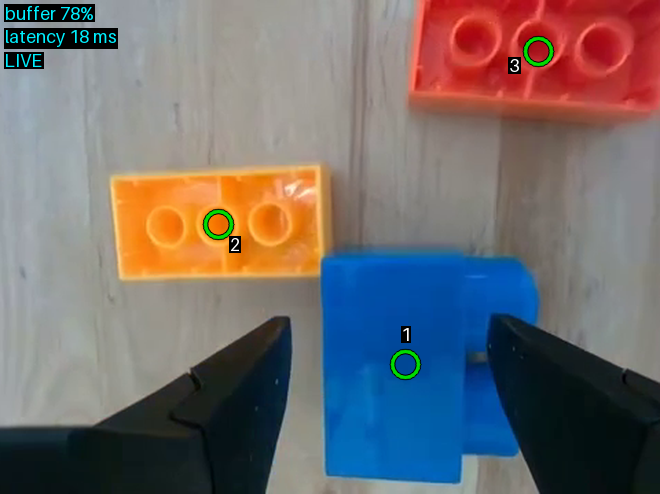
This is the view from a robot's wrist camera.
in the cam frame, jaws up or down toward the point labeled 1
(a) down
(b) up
a
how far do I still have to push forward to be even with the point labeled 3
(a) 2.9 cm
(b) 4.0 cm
a
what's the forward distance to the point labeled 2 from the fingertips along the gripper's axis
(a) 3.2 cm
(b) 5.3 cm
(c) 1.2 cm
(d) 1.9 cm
a
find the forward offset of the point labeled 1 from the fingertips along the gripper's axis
0.6 cm
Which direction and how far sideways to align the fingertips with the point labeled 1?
0.6 cm to the right
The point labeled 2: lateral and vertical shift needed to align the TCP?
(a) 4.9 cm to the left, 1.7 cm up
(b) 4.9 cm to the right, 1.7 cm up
a
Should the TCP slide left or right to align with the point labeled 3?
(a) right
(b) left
a
